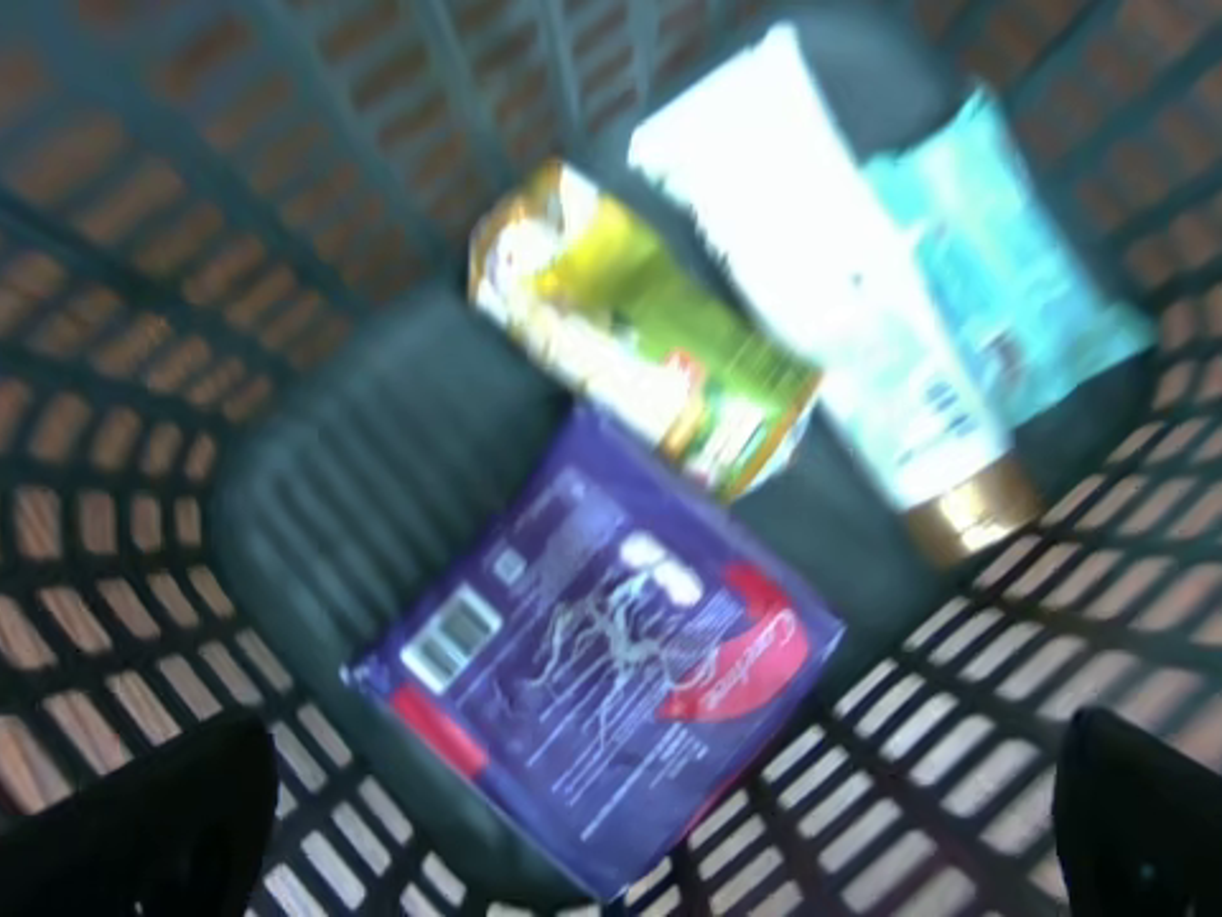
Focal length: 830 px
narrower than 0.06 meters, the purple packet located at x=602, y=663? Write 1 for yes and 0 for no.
0
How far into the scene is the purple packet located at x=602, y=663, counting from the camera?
0.270 meters
